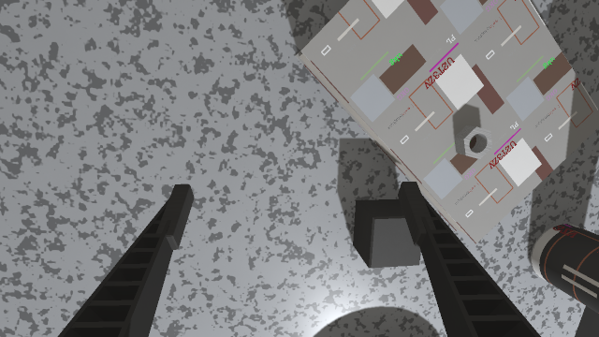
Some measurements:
the block at pixel [384, 234] range from camera (inches): 8
the book at pixel [451, 88] range from camera (inches): 8
farther target (the nut at pixel [479, 145], the point at [574, 191]): point at [574, 191]
the point at [201, 143] z distance from camera (inches): 8
the point at [190, 57] camera distance (inches): 8
the point at [359, 246] z distance from camera (inches): 9
